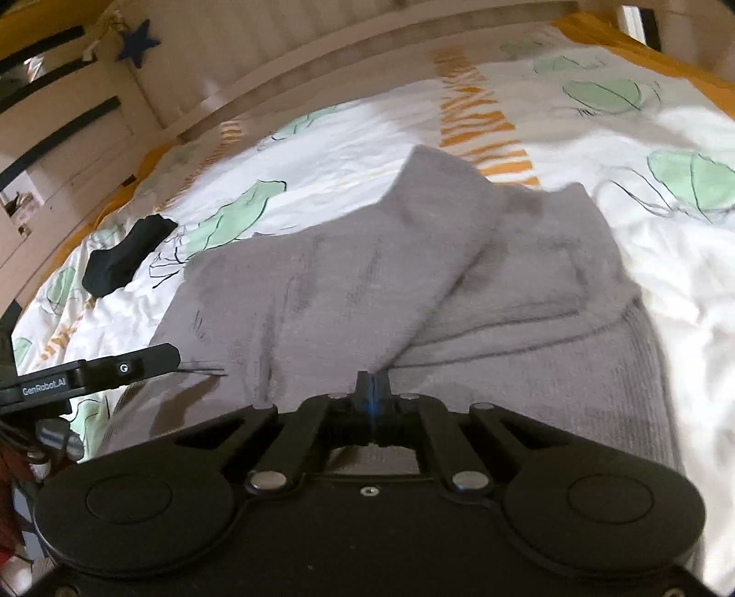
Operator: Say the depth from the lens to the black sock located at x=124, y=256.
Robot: 58.3 cm
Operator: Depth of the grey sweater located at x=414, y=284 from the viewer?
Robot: 20.3 cm
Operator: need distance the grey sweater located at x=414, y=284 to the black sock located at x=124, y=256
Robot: 67.4 cm
